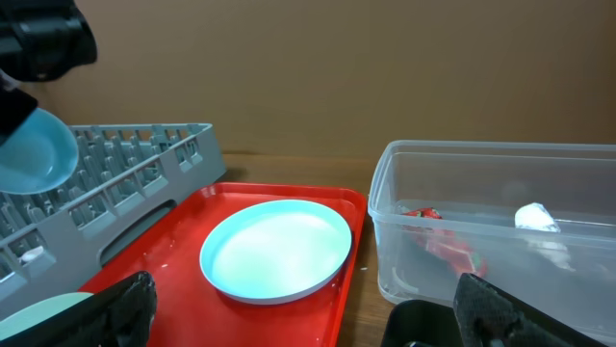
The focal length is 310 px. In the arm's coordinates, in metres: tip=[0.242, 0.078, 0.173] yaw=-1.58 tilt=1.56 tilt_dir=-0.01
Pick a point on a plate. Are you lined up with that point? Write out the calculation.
Plate: pixel (274, 251)
Spot straight below the gripper: below the picture
Offset right in the picture ≈ -0.058 m
Offset up in the picture ≈ 0.242 m
Picture right, in the arm's axes = (cos(yaw), sin(yaw)) = (cos(-1.58), sin(-1.58)) = (-0.009, -1.000)
Picture up, in the arm's axes = (-sin(yaw), cos(yaw)) = (1.000, -0.009)
Move = offset right × picture right + offset up × picture up = -0.058 × (-0.009, -1.000) + 0.242 × (1.000, -0.009) = (0.243, 0.056) m
New position = tip + move = (0.242, 0.078) + (0.243, 0.056) = (0.485, 0.134) m
Length of the move = √(0.243² + 0.056²) = 0.249 m
Lined up (within 0.02 m)? 0.249 ≥ 0.02, so no
